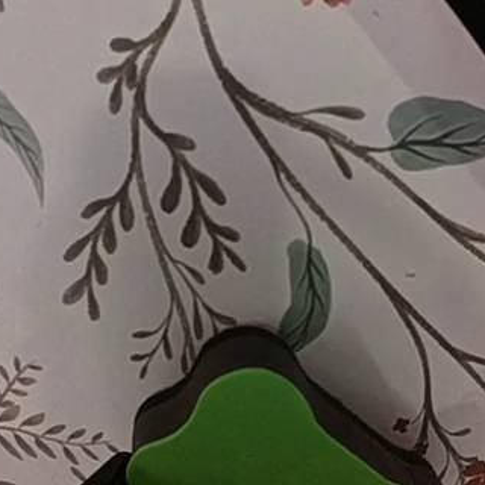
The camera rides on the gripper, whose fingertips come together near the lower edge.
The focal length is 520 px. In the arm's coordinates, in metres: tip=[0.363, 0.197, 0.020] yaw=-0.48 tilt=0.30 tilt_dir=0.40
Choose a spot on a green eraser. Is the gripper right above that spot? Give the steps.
Green eraser: at (249, 456)
Going straight down, the gripper lands at: (327, 479)
Gap right in the image ≈ -0.015 m
Gap up in the image ≈ 0.012 m
Image right, in the arm's axes = (cos(yaw), sin(yaw)) = (cos(-0.48), sin(-0.48)) = (0.887, -0.462)
Image up, in the arm's axes = (-sin(yaw), cos(yaw)) = (0.462, 0.887)
Move = gap right × image right + gap up × image up = -0.015 × (0.887, -0.462) + 0.012 × (0.462, 0.887) = (-0.008, 0.018) m
Goal = tip + move = (0.363, 0.197) + (-0.008, 0.018) = (0.355, 0.215) m
Length of the move = √((-0.008)² + 0.018²) = 0.01970 m
Lined up (within 0.02 m)? 0.01970 < 0.02, so yes
